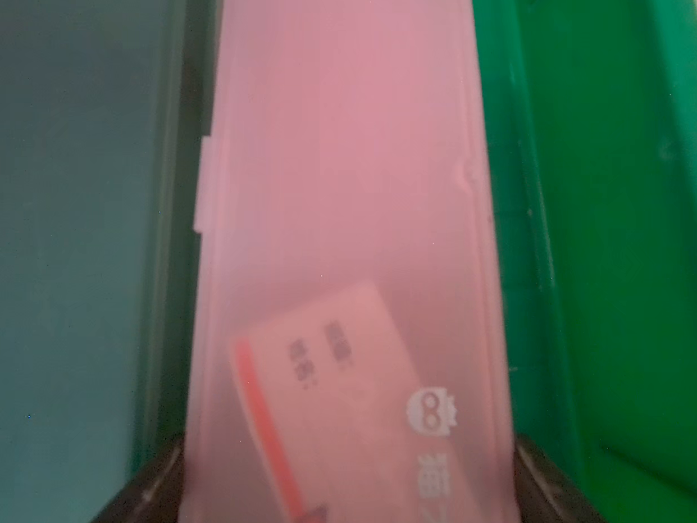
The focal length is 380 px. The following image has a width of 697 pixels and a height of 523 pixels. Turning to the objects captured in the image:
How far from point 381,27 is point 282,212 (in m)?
0.059

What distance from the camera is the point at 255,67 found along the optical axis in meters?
0.107

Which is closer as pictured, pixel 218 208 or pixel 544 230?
pixel 218 208

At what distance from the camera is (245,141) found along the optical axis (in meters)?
0.104

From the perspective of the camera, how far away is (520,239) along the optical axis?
0.136m

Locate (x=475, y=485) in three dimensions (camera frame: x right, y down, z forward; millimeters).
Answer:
(28, 45, 84)

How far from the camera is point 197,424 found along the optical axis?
0.292 ft

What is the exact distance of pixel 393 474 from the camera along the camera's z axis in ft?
0.283

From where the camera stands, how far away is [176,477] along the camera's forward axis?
80 mm

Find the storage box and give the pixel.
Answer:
[622,198]

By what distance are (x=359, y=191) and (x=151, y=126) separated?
6.2 centimetres

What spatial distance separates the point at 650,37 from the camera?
0.276 ft

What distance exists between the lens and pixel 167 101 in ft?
0.362

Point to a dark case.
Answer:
(10, 198)

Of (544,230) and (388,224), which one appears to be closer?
(388,224)

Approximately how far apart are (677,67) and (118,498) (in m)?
0.139

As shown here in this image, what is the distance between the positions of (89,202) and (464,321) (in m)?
0.103

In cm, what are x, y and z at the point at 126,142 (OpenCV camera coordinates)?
(-6.2, -3.1, 10.7)
